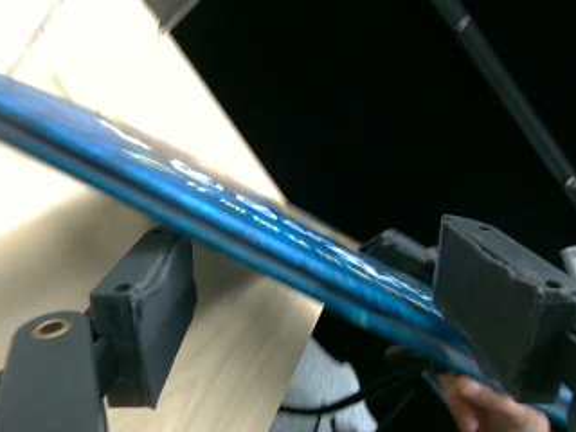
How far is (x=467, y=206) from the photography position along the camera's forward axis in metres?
0.935

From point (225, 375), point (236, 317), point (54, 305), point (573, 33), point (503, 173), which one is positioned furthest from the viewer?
point (503, 173)

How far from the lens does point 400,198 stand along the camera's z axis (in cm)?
96.8

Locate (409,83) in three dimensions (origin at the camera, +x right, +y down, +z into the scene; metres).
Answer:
(0.275, -0.299, 0.883)

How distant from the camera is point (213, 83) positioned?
3.236ft

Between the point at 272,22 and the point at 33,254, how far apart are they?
86.0 centimetres

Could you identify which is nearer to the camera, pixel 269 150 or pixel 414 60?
pixel 414 60

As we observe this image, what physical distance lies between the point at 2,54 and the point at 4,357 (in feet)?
0.661

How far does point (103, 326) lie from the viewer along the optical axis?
0.221 feet

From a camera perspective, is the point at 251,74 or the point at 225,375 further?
the point at 251,74

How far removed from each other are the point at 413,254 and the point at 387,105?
0.728 meters

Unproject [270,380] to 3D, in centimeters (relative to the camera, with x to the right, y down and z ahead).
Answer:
(-1.3, 12.4, 29.3)

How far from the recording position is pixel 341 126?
0.945 metres

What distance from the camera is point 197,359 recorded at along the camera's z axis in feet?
0.813

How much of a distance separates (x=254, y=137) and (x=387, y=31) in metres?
0.396

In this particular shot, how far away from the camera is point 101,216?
0.815 ft

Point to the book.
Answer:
(200, 211)

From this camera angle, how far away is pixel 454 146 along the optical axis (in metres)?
0.904
